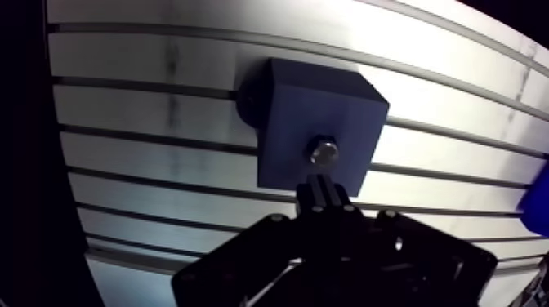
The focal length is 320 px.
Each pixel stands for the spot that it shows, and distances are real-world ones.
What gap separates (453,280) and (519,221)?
40.8cm

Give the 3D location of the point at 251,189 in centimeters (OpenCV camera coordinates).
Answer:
(-1.1, 3.2, 30.4)

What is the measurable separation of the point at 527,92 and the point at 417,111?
149mm

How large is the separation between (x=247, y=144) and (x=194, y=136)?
1.88 inches

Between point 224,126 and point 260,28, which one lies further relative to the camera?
point 224,126

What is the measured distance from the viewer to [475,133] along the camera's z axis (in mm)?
272

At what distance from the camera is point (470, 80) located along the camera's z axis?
0.243 m

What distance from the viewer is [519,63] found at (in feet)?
0.752

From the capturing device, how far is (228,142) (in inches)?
10.89

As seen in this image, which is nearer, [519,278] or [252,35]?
[252,35]

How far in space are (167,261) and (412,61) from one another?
0.347 m

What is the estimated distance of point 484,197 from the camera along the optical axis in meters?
0.320

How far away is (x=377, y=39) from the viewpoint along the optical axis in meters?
0.228

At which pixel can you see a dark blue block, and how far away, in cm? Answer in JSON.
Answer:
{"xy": [319, 122], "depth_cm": 19.1}

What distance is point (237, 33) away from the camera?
0.232m

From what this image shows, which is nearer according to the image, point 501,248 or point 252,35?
point 252,35

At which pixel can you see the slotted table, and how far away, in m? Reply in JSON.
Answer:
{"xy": [147, 106], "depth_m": 0.257}

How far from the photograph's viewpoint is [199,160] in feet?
0.939

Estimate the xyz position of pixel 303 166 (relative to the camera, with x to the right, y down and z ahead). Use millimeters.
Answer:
(27, 7, 206)
